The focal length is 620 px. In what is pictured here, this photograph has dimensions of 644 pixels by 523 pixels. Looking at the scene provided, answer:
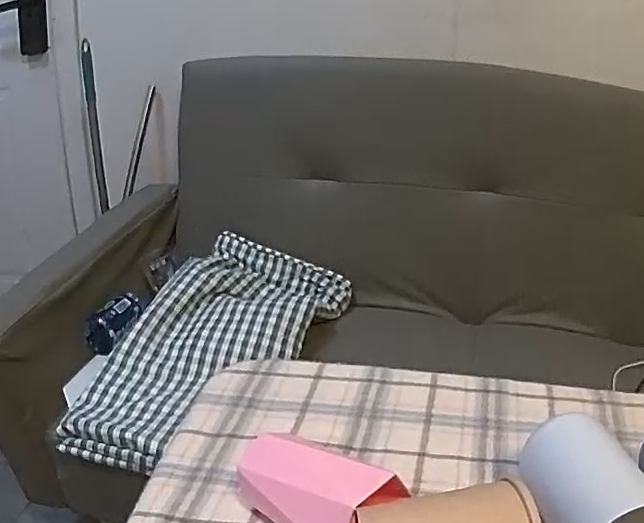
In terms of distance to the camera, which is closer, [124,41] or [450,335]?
[450,335]

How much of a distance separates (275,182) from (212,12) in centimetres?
39.8

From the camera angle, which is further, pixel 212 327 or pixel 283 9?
pixel 283 9

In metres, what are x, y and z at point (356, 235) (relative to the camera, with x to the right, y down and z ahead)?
(0.062, -0.048, 1.122)

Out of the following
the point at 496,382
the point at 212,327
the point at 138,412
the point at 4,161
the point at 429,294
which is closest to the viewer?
the point at 496,382

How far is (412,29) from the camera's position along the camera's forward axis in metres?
1.108

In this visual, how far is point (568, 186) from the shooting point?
1.014 m

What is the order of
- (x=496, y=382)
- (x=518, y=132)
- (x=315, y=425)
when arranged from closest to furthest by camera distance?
(x=315, y=425)
(x=496, y=382)
(x=518, y=132)

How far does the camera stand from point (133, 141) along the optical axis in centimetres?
132.3

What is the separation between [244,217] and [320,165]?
0.578 ft

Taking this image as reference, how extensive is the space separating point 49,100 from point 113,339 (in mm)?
732

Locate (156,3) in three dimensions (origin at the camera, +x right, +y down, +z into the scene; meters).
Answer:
(-0.345, -0.565, 1.204)

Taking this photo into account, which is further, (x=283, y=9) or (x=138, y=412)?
(x=283, y=9)

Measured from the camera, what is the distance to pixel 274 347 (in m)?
0.907

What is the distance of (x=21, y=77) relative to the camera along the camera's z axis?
134.3 centimetres

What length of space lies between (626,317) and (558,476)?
2.595ft

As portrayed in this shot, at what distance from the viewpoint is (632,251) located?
3.276 feet

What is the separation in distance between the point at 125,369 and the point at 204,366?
0.388ft

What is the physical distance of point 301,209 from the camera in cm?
113.9

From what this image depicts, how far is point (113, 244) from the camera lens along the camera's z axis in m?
1.062

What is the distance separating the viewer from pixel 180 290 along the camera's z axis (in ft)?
3.277

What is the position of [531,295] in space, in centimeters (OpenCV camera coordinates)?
(37.4, 5.1, 106.1)

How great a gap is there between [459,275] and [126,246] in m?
0.605
